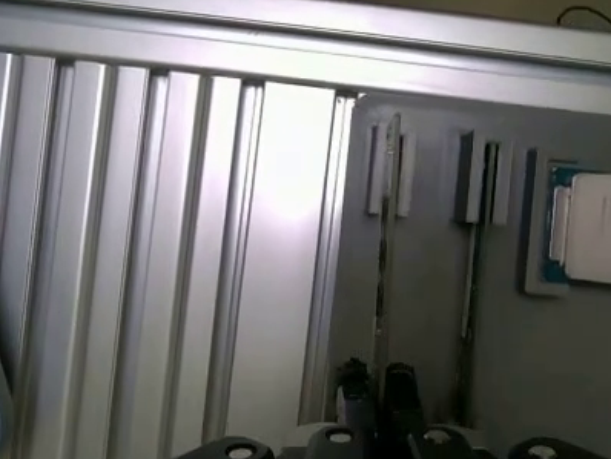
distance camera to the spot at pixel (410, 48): 0.254 metres
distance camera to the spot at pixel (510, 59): 0.252 metres
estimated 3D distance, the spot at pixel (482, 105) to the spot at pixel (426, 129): 0.026 metres
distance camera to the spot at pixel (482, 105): 0.244 metres
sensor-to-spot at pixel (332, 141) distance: 0.254 metres
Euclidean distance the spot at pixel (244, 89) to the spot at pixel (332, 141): 0.043 metres
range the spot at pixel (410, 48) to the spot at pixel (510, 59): 0.043 metres
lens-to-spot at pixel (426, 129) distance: 0.242 metres
